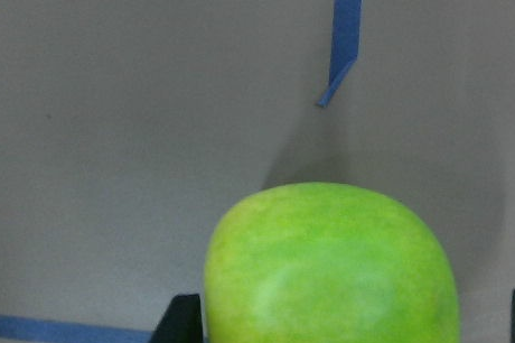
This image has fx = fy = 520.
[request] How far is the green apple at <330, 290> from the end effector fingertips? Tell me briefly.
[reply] Approximately 1.0 cm.
